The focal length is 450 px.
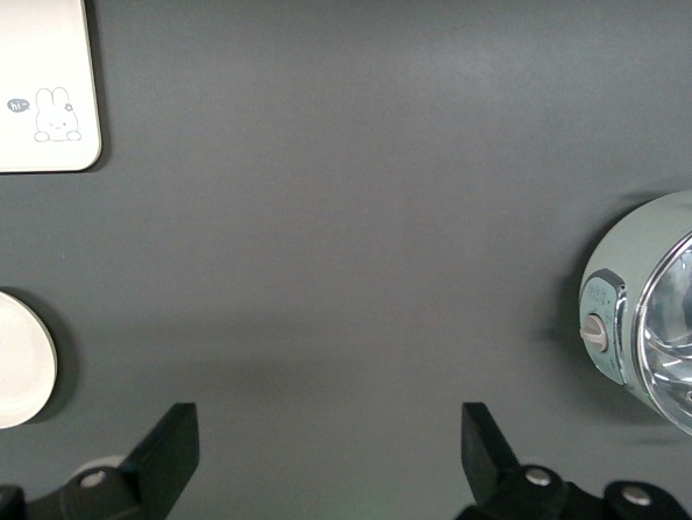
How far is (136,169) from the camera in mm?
553

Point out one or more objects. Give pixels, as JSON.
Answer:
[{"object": "glass lid", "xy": [662, 310]}]

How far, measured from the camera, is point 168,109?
21.11 inches

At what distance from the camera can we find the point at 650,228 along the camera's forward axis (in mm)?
441

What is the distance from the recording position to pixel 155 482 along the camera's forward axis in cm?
12.2

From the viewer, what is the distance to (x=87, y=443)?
24.91 inches

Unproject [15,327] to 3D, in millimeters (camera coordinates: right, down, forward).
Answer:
(-439, 90, 597)

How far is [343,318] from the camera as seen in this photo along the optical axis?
0.570 m

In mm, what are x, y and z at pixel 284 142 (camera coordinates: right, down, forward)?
(-73, -139, 533)

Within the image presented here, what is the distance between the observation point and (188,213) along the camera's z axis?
558 mm

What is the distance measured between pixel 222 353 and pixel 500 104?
0.458 metres

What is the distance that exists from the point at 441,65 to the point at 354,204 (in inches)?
7.27

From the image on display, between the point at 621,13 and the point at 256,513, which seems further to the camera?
the point at 256,513

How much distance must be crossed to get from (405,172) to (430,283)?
0.138m

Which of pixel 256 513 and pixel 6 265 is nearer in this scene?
pixel 6 265

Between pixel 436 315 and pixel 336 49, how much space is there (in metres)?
0.337

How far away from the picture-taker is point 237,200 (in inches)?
21.69
